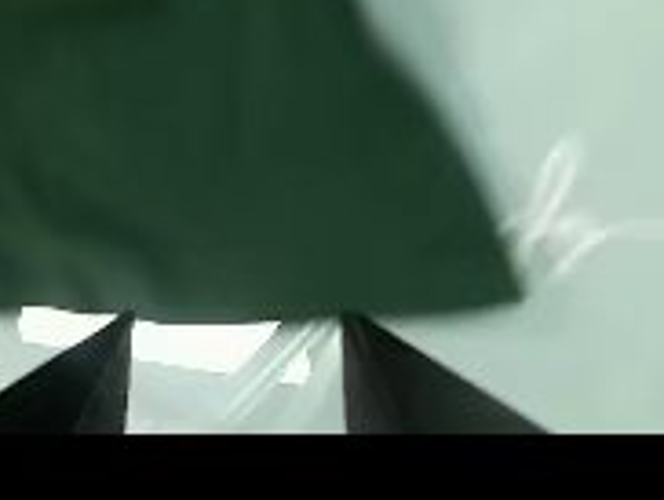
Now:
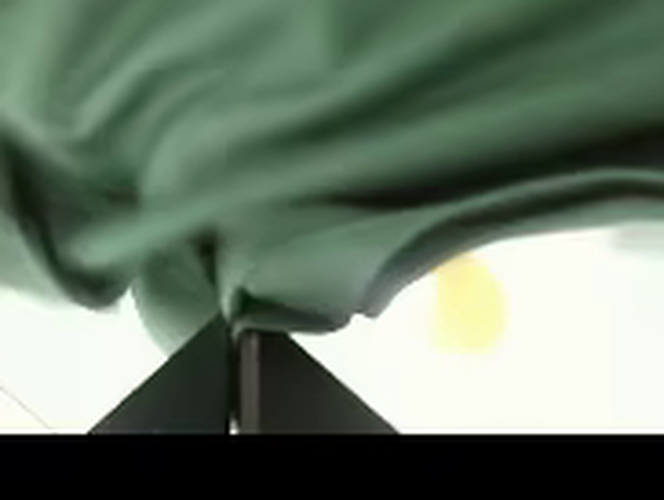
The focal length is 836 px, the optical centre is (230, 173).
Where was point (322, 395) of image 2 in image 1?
on the gripper
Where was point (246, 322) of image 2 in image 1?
on the gripper
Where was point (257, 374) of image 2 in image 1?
on the gripper
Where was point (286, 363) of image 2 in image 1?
on the gripper
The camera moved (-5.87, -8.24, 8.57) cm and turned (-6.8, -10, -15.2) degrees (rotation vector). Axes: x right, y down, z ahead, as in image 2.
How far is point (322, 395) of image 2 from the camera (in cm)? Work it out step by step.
In image 1: it moves with the camera, so can't triangulate
Depth ≈ 14.4 cm
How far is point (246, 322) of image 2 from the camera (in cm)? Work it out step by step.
In image 1: it moves with the camera, so can't triangulate
Depth ≈ 18.6 cm
